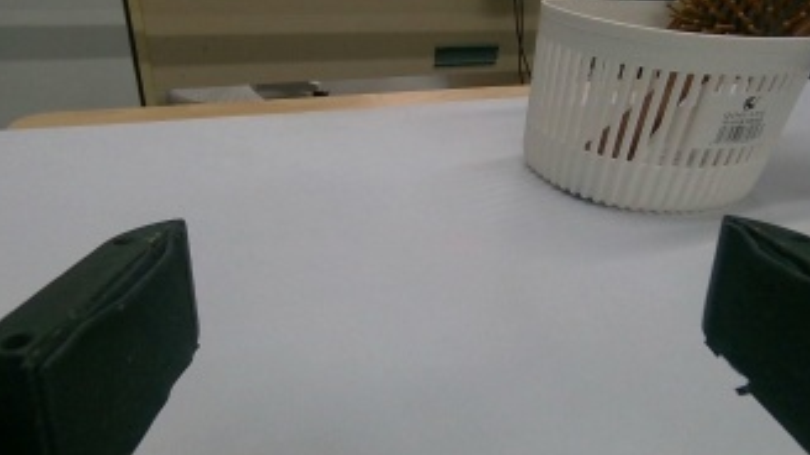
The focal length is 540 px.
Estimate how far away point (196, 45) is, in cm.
133.1
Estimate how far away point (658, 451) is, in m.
0.17
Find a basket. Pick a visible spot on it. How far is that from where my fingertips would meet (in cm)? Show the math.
Where the fingertips would meet: pixel (439, 241), depth: about 11.4 cm
Basket: pixel (660, 102), depth: about 27.3 cm
Forward = object depth - fingertip depth = 27.3 - 11.4 = 15.9 cm
Right of the fingertips: about 12.7 cm
Down from the fingertips: about -6.0 cm
Distance = sqrt(forward^2 + right^2 + down^2) = sqrt(15.9^2 + 12.7^2 + (-6.0)^2) = 21.2 cm
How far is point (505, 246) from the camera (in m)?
0.27
